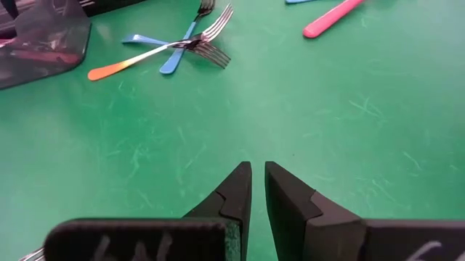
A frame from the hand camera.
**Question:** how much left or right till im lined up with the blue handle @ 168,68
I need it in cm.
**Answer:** Left: 9.3 cm

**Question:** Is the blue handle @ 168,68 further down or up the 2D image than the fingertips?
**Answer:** Up

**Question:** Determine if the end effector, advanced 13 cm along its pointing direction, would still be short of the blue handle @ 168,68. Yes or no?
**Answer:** Yes

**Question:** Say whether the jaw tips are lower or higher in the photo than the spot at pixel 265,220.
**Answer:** Higher

